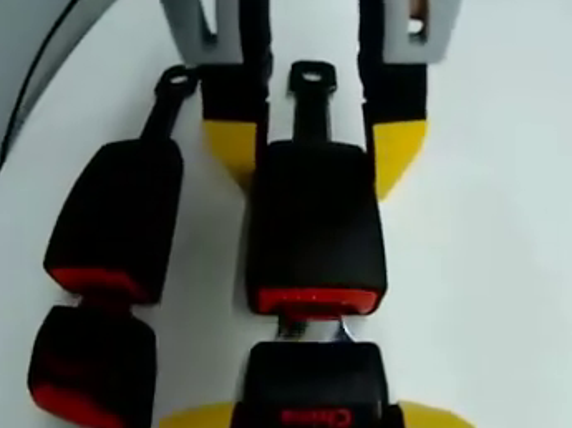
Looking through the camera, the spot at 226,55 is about 107 millimeters away.
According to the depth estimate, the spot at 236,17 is 98 millimeters from the camera.
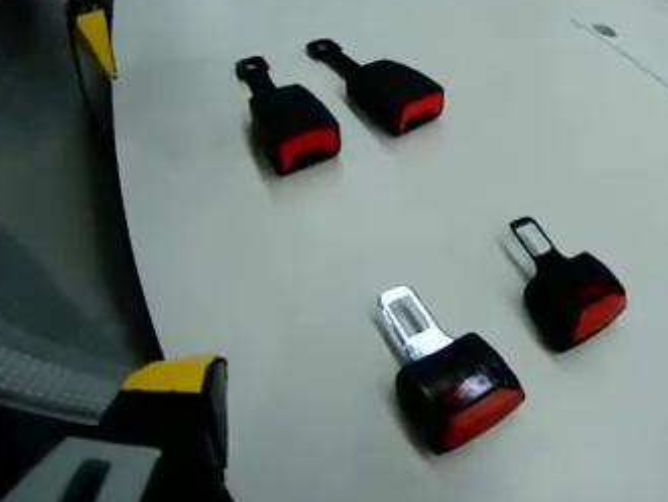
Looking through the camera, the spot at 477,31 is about 416 millimeters away.
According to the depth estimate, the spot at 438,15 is 437 millimeters from the camera.
